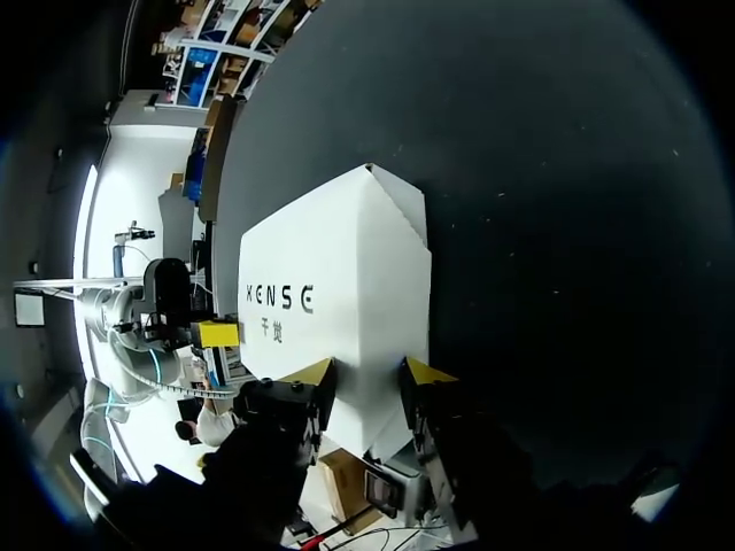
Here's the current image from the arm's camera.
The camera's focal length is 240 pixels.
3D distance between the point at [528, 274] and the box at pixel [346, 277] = 7.9 cm.
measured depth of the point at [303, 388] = 8.0 cm.
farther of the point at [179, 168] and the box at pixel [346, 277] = The point at [179, 168].
